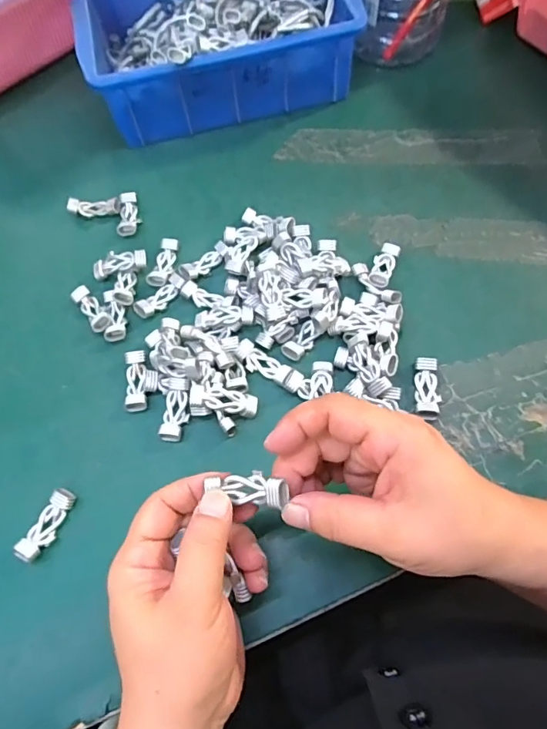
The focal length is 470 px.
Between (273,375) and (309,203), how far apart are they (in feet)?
0.535

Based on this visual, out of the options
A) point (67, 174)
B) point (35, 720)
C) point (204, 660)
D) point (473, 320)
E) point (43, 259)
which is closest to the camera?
point (204, 660)

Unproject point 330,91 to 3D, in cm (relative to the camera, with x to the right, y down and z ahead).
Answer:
(5.4, -25.5, 44.3)

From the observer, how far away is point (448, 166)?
414mm

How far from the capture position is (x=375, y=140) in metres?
0.433

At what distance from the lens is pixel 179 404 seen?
0.329 meters

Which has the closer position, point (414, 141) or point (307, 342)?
point (307, 342)

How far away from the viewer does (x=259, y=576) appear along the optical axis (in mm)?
245

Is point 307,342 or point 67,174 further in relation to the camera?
point 67,174

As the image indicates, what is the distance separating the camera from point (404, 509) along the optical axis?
210 mm

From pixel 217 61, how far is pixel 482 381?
335 millimetres

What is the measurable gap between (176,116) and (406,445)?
372mm

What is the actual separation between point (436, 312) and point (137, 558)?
0.261m

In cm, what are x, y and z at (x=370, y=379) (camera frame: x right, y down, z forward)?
(6.5, 1.0, 31.5)

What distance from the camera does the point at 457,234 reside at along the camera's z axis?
15.08 inches

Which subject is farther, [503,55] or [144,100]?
[503,55]

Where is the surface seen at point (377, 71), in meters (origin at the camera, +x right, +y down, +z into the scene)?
(0.103, -0.293, 0.474)

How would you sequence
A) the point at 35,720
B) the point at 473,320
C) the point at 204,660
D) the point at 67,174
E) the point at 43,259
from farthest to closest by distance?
the point at 67,174 → the point at 43,259 → the point at 473,320 → the point at 35,720 → the point at 204,660

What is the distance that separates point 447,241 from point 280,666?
33.3 cm

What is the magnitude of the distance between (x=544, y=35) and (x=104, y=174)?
1.410 ft

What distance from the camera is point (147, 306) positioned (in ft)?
1.187

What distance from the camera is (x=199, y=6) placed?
0.416 m

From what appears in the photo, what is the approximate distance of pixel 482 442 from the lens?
1.015 ft
